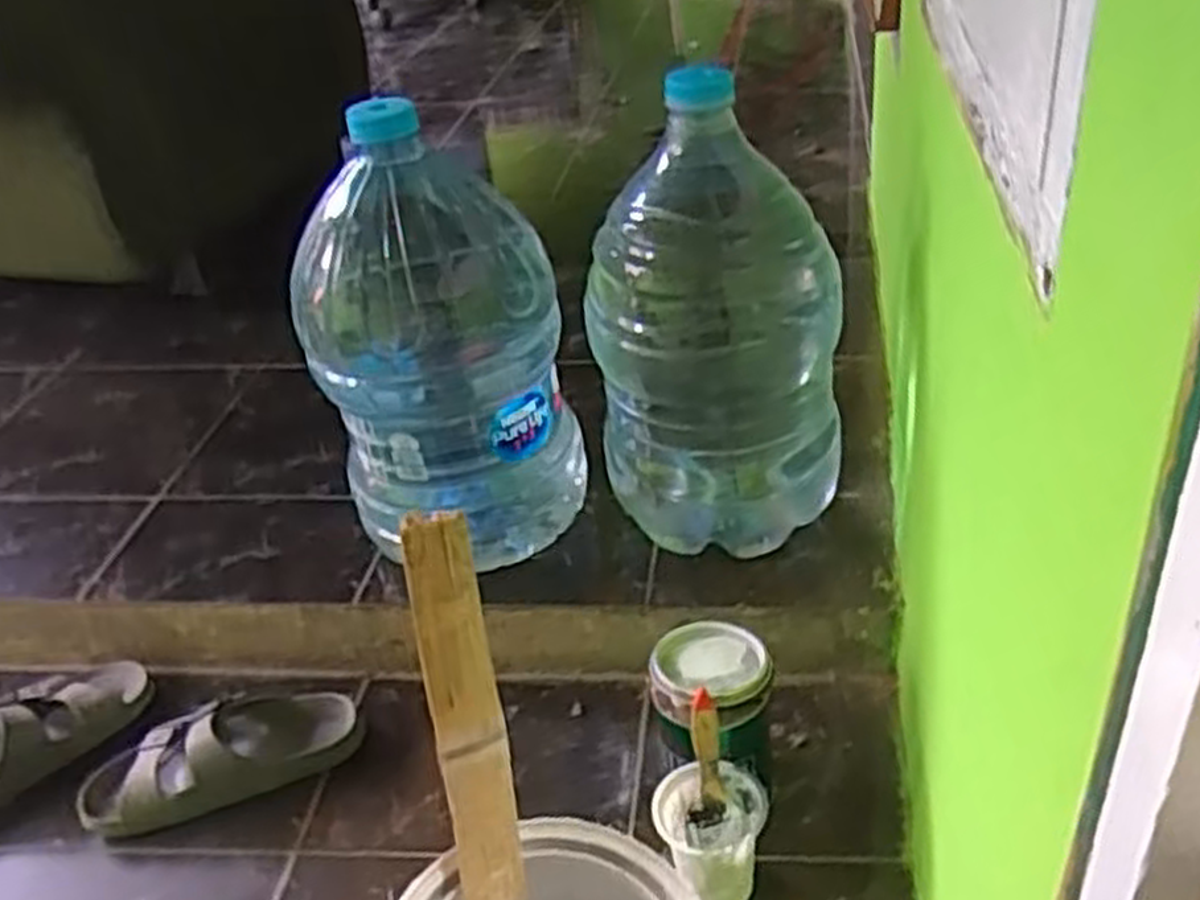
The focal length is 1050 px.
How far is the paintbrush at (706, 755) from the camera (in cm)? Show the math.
Edge pixels: (703, 687), (712, 823)
Physical size across the line of sight ≈ 10.9 cm
Size in the image = √((712 − 703)² + (823 − 687)²) = 136 px
Distance = focal length × physical size ÷ size in the image = 1050 × 10.9 ÷ 136 = 84.2 cm
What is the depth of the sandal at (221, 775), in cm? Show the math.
Edge pixels: (76, 810), (357, 705)
Physical size across the line of sight ≈ 28.7 cm
Size in the image = √((357 − 76)² + (810 − 705)²) = 300 px
Distance = focal length × physical size ÷ size in the image = 1050 × 28.7 ÷ 300 = 100.5 cm
